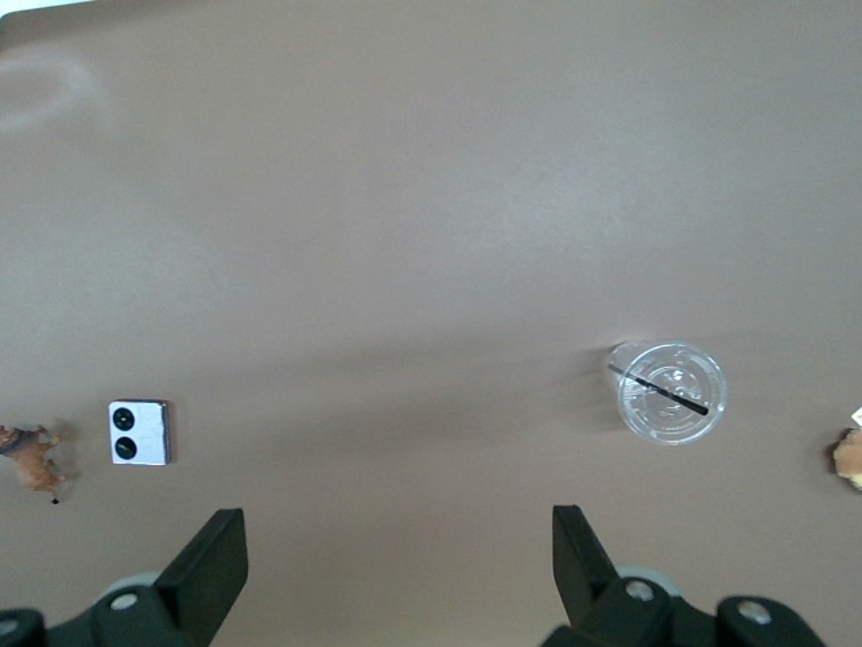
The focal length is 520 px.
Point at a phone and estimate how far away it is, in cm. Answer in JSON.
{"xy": [139, 433], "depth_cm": 68.8}
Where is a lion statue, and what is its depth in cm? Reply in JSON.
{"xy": [30, 457], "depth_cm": 69.7}
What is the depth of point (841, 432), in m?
0.599
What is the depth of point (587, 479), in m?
0.641
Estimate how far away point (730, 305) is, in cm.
59.7
